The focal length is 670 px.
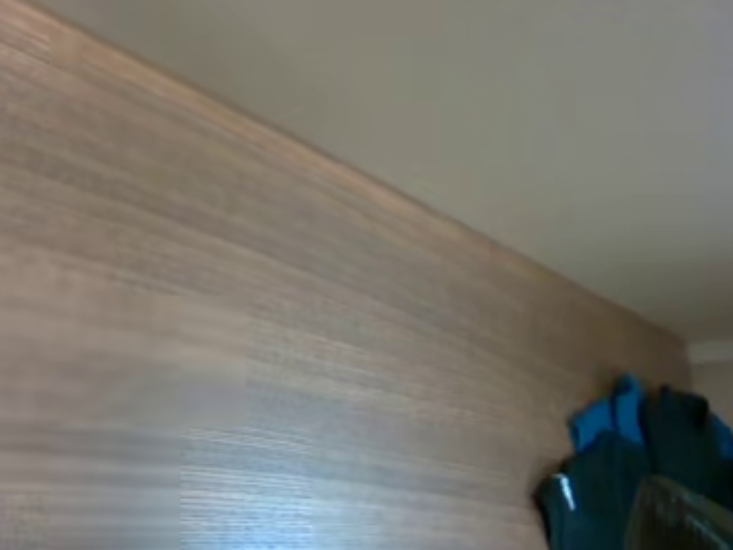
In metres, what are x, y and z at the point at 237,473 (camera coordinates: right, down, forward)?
(-0.073, 0.111, 0.369)

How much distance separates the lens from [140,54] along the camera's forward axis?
38.6 centimetres

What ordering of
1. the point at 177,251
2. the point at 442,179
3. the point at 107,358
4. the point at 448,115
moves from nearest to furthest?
1. the point at 107,358
2. the point at 177,251
3. the point at 448,115
4. the point at 442,179

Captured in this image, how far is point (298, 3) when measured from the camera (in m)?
0.349

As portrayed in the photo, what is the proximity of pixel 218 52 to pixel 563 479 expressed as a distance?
45.0 centimetres

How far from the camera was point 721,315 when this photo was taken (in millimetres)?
816

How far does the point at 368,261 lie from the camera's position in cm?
49.6

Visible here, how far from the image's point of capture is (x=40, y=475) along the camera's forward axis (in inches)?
11.48

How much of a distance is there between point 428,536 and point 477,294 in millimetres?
214

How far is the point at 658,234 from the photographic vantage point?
613 millimetres

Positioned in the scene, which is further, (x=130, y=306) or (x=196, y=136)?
(x=196, y=136)

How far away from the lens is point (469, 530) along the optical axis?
508 mm

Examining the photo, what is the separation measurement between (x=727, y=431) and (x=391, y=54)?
710 millimetres

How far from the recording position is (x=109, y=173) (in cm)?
35.4

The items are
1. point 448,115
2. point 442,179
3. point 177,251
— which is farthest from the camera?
point 442,179

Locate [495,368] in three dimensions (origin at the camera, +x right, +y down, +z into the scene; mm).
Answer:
(110, 81, 588)

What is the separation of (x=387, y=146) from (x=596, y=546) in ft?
1.329

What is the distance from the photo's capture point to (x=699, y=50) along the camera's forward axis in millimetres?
380

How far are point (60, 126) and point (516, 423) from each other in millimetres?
436

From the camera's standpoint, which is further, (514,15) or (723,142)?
(723,142)

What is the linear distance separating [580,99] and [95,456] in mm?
347

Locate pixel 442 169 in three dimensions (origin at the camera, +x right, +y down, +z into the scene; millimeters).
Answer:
(56, -80, 512)

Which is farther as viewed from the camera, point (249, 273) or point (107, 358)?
point (249, 273)
